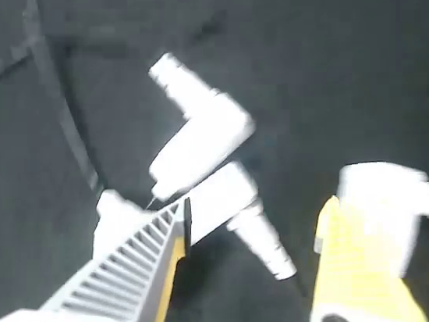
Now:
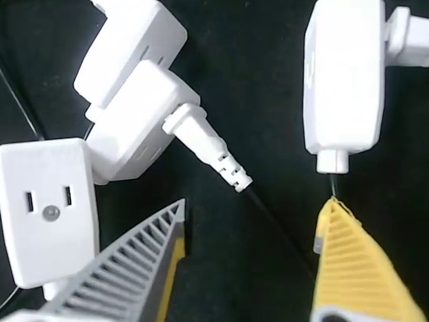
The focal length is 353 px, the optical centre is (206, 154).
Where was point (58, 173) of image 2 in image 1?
hidden
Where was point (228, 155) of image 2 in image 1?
[280, 247]
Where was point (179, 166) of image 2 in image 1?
[229, 236]
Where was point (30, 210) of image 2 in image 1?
hidden
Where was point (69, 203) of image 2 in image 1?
hidden
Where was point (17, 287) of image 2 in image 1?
hidden
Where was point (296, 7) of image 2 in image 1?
[352, 135]
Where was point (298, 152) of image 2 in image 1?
hidden
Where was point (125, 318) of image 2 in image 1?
on the gripper
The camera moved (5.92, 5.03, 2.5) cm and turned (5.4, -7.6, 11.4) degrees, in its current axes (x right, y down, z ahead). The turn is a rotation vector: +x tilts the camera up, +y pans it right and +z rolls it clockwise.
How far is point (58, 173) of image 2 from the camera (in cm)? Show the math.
In image 1: hidden, so can't triangulate
Estimated depth ≈ 12.2 cm
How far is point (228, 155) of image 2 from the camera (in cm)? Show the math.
In image 1: (280, 247)
Lens distortion: small
Without the rotation = (280, 247) rotated by (-5.4, 7.6, -11.4) degrees = (355, 265)
Disparity in x = 355 − 228 = 127 px
Pixels from centre = 355 − 206 = 149 px
Depth = (focal length × move right − pixels from centre × move ahead) / disparity = (353 × 5.92 − 149 × 2.5) / 127 = (2089.76 − 372.5) / 127 = 1717.26 / 127 = 13.5 cm
